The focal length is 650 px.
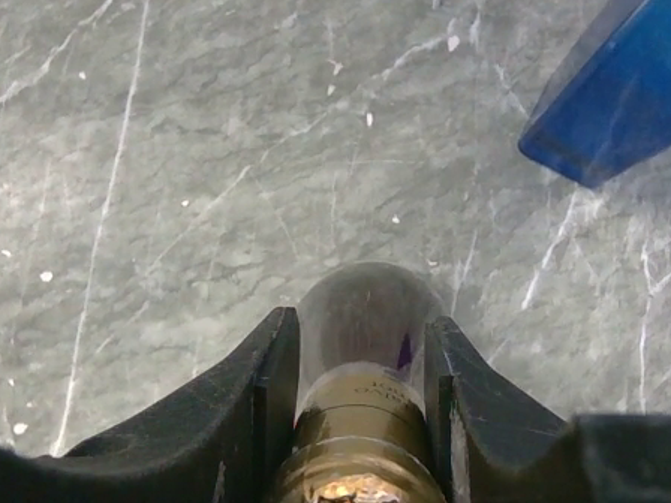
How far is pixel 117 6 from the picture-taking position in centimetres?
43.7

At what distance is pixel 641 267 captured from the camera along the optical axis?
0.401m

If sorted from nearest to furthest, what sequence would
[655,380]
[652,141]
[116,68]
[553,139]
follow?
[652,141], [553,139], [655,380], [116,68]

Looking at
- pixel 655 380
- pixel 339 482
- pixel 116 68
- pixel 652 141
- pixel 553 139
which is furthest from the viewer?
pixel 116 68

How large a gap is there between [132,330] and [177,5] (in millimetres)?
212

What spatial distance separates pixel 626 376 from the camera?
0.395m

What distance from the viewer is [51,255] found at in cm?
42.6

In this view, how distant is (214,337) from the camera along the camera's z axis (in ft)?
1.360

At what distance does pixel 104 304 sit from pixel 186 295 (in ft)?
0.170

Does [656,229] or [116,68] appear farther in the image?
[116,68]

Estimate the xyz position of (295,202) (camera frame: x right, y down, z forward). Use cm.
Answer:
(-2.4, -3.1, 41.8)

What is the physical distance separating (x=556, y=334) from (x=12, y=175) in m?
0.360

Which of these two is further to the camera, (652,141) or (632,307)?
(632,307)

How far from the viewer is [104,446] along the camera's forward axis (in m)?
0.078

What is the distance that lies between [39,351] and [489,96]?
1.073ft

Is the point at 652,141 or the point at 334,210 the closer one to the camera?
the point at 652,141

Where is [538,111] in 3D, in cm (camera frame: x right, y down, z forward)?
(11.8, -8.1, 36.8)

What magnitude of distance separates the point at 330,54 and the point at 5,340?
27.3 cm

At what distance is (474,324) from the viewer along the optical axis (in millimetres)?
404

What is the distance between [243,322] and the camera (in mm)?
414

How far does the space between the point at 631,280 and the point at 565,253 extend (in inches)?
1.80

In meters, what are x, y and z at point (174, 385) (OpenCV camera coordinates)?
(-0.099, 0.083, 0.414)

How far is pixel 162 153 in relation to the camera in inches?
16.81
